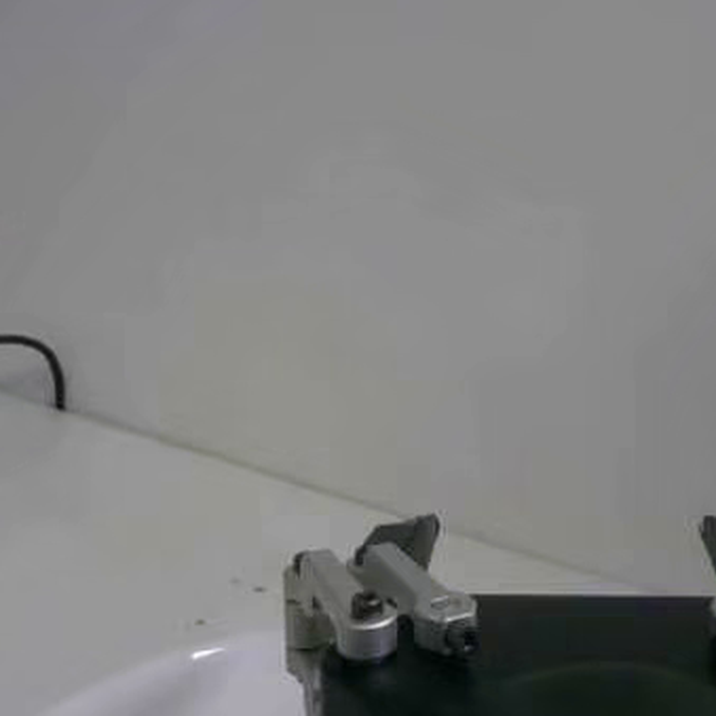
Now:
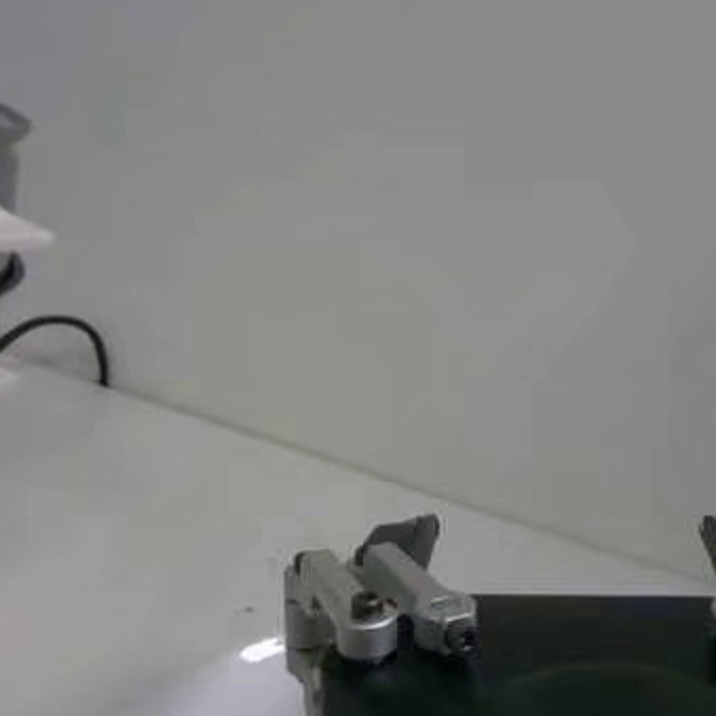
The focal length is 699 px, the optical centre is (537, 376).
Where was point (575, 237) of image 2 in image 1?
[542, 250]
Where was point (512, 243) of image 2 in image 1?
[479, 258]
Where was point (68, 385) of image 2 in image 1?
[21, 407]
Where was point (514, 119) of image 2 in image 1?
[479, 135]
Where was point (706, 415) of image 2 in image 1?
[676, 427]
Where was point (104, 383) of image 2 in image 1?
[60, 406]
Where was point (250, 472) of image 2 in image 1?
[210, 490]
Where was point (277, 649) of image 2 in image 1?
[230, 655]
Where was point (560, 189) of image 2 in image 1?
[526, 202]
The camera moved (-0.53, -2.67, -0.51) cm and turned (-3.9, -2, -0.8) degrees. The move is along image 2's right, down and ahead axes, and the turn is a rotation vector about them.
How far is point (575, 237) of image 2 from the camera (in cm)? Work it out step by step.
In image 1: (542, 250)
Lens distortion: small
Corrected for the turn = (542, 250) rotated by (3.9, 2, 0.8) degrees = (569, 200)
Shift in y = 200 - 237 = -37 px
Pixels from centre = 200 - 376 = -176 px
Depth = (focal length * move down - pixels from centre * move ahead) / shift = (699 * (-2.67) - (-176) * (-0.51)) / (-37) = (-1866.33 - 89.76) / (-37) = -1956.09 / (-37) = 52.9 cm
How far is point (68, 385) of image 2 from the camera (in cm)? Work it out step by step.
In image 1: (21, 407)
Lens distortion: too large to triangulate
Depth by eye ~ 59.3 cm
